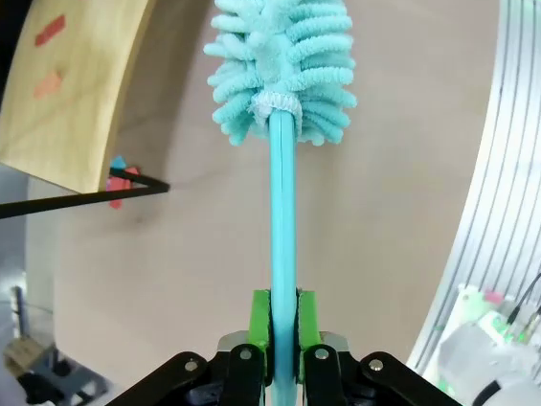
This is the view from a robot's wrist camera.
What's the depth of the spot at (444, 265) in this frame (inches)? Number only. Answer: 16.2
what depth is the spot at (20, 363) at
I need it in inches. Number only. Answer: 58.6
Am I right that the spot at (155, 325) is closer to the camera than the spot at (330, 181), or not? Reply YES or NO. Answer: NO.
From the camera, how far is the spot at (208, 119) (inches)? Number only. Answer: 17.9
